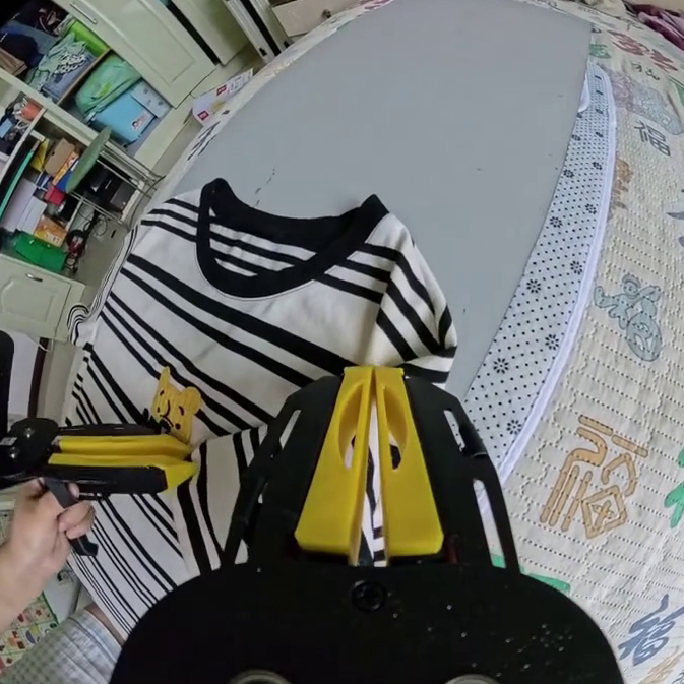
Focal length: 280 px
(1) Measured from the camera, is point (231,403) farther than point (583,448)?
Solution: Yes
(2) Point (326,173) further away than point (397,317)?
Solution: Yes
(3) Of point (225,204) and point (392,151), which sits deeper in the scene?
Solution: Point (225,204)
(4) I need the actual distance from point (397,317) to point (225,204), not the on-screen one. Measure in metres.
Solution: About 0.259 meters
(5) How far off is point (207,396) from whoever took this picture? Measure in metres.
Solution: About 0.257 meters
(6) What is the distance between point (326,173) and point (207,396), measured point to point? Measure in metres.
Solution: About 0.253 meters
